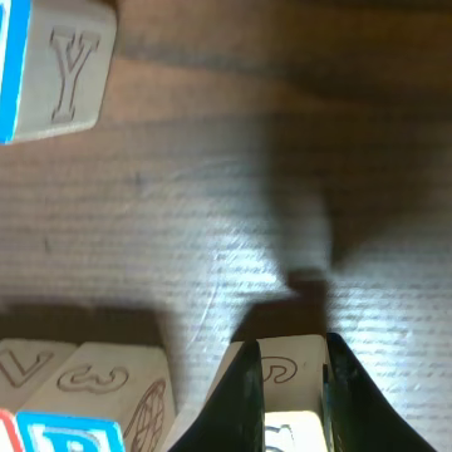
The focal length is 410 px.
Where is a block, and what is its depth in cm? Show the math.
Position in the image: (108, 384)
Edges: (60, 368), (173, 410)
Size in pixels = √((173 - 60)² + (410 - 368)²) = 121 px
Real size ≈ 3.7 cm
Depth = focal length · real size / size in pixels = 410 · 3.7 / 121 = 12.5 cm
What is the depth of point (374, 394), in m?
0.066
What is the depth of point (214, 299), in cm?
12.1
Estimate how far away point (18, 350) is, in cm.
13.1
